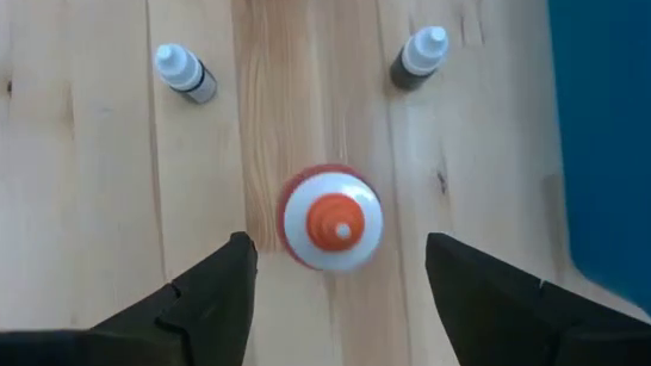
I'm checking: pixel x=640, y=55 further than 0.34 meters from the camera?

no

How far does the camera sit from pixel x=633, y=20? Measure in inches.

6.2

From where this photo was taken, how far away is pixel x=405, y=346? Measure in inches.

8.0

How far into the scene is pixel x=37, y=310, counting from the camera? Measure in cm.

19.3

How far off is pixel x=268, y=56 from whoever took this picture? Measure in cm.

20.4

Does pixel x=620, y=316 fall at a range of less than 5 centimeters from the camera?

no

